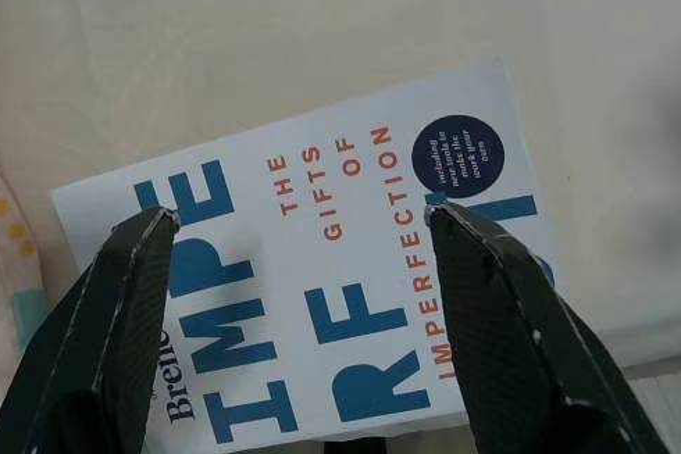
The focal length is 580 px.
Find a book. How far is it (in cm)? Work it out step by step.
Pixel: (306, 328)
Edges: (276, 123), (367, 429)
Size in the image = √((367 − 276)² + (429 − 123)²) = 319 px
Actual size ≈ 14.0 cm
Distance from the camera = focal length × actual size ÷ size in the image = 580 × 14.0 ÷ 319 = 25.5 cm
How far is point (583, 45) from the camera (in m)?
0.28
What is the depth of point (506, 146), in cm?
22.3
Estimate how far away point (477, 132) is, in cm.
22.5
